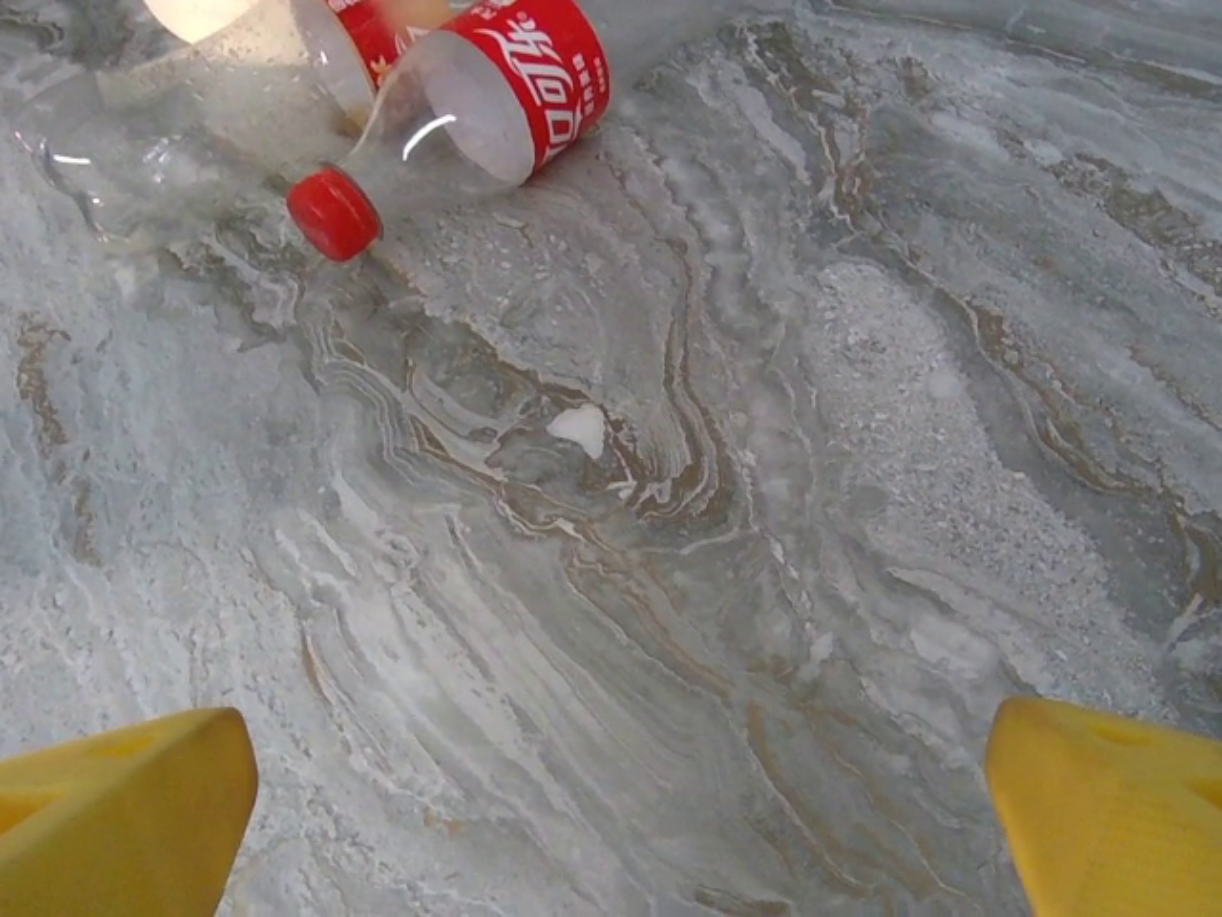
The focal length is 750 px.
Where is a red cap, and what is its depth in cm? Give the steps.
Location: (333, 211)
Edges: (305, 236), (363, 192)
Apparent span = √((363 - 305)² + (236 - 192)²) = 73 px
Physical span ≈ 2.6 cm
Depth = focal length · physical span / apparent span = 750 · 2.6 / 73 = 26.7 cm
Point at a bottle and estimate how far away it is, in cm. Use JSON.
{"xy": [499, 90], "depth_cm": 27.3}
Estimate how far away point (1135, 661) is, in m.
0.211
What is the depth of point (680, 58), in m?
0.354
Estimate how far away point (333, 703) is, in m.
0.214
